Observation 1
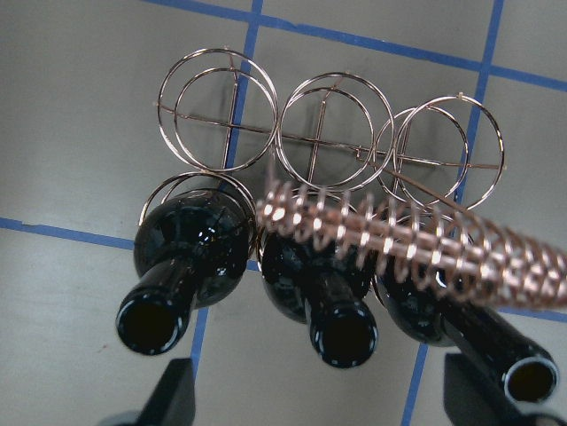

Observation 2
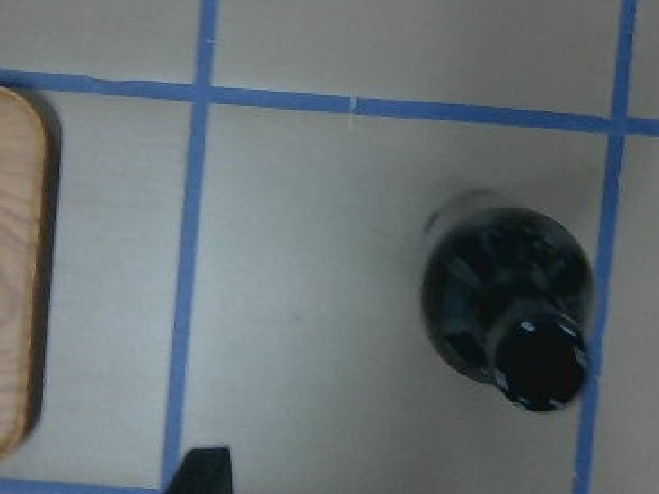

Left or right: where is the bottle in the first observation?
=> left
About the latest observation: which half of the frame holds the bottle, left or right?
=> right
